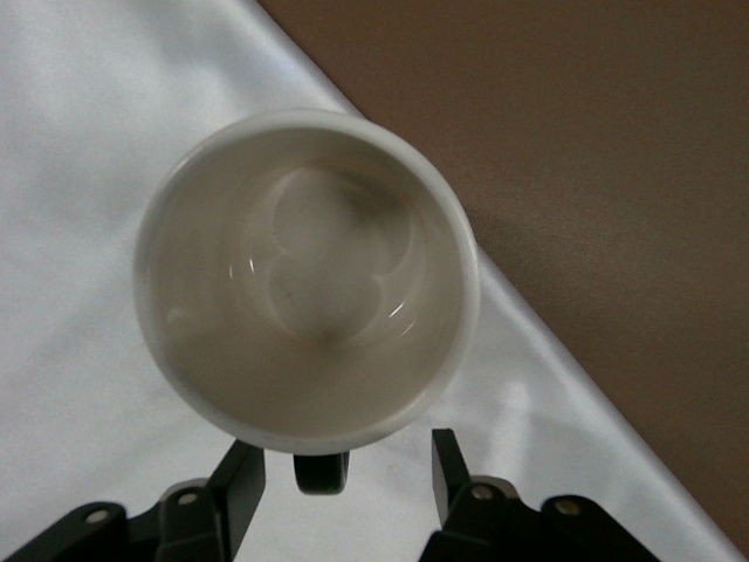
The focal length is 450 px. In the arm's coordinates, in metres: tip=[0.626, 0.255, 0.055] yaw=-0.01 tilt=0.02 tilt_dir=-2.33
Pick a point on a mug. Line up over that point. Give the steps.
Mug: pixel (306, 274)
Spot straight below the gripper: (347, 447)
Error right in the picture ≈ -0.021 m
Error up in the picture ≈ 0.058 m
Picture right, in the arm's axes = (cos(yaw), sin(yaw)) = (cos(-0.01), sin(-0.01)) = (1.000, -0.010)
Picture up, in the arm's axes = (-sin(yaw), cos(yaw)) = (0.010, 1.000)
Move = error right × picture right + error up × picture up = -0.021 × (1.000, -0.010) + 0.058 × (0.010, 1.000) = (-0.020, 0.058) m
Goal = tip + move = (0.626, 0.255) + (-0.020, 0.058) = (0.606, 0.313) m
Length of the move = √((-0.020)² + 0.058²) = 0.061 m
Lined up before the move (within 0.02 m)? 0.061 ≥ 0.02, so no
